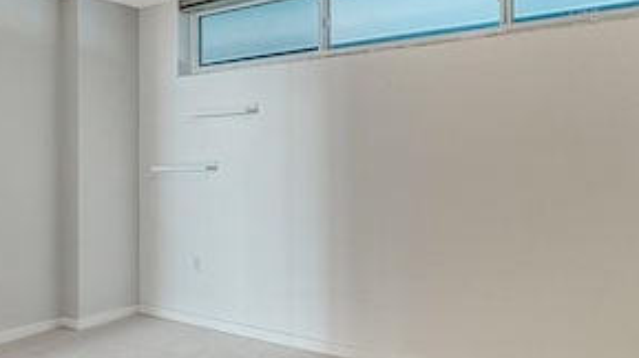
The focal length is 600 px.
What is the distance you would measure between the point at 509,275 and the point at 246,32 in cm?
229

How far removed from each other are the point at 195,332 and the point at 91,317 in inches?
29.9

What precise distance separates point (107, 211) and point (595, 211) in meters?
3.06

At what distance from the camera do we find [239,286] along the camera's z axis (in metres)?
3.95

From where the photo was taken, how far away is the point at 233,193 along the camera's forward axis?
3952 mm

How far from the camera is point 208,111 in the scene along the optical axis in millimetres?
4023

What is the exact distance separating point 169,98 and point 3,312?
1804 millimetres

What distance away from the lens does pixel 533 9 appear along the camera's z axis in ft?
9.93

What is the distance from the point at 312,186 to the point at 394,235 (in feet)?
1.94

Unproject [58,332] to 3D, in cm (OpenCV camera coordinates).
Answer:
(-176, 103, 388)

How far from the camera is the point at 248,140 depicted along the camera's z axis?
387 cm

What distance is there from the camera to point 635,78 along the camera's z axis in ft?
8.99

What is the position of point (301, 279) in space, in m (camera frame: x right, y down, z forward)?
(-0.13, 0.61, 3.68)

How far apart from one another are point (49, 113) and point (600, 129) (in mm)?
3304

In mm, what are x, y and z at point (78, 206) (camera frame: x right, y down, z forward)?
(-1653, 186, 3947)

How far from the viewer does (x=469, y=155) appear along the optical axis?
10.2 ft

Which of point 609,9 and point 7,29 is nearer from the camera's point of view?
point 609,9

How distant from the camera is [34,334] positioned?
3809mm

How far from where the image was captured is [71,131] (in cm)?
396

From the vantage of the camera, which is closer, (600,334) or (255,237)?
(600,334)

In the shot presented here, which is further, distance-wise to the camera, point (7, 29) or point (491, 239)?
point (7, 29)
